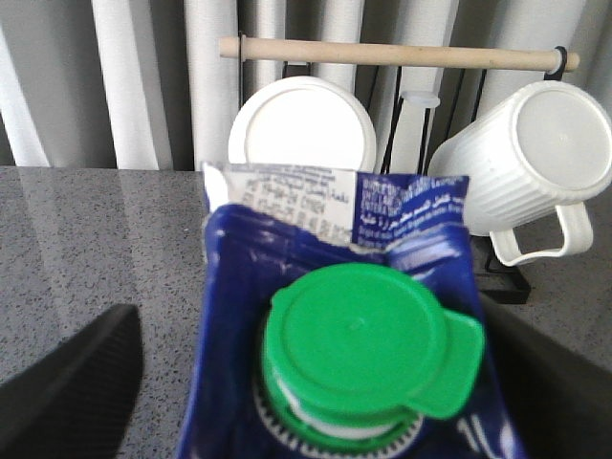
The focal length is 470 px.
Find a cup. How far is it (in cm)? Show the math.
Location: (536, 157)
Edge pixels: (493, 109), (589, 246)
Span in pixels = sqrt((589 - 493)**2 + (246 - 109)**2) = 167 px
Real span ~ 9.7 cm
Depth = focal length * real span / span in pixels = 470 * 9.7 / 167 = 27.3 cm
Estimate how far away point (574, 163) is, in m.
0.273
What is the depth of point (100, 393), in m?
0.079
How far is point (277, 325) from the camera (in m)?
0.076
